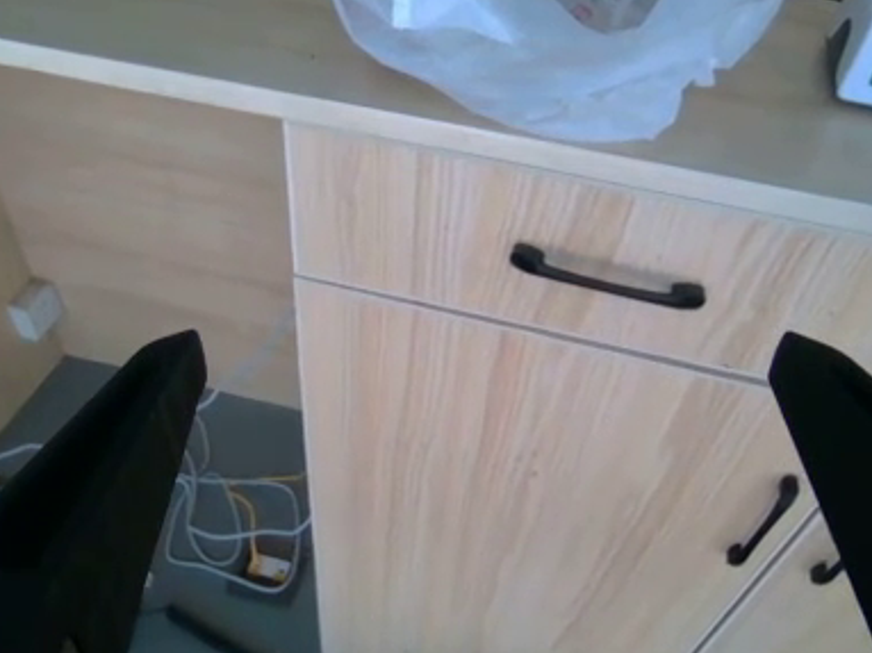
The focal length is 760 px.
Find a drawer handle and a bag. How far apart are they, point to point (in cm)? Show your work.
Drawer handle: at (684, 299), depth ≈ 49.0 cm
Bag: at (568, 44), depth ≈ 38.5 cm
Offset in the image plane ≈ 15.0 cm
Depth offset = 49.0 - 38.5 = 10.5 cm
Total distance = sqrt(offset in the image plane^2 + depth offset^2) = sqrt(15.0^2 + 10.5^2) = 18.3 cm
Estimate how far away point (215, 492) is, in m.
1.344
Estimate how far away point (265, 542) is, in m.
1.287
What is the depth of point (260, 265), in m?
1.213
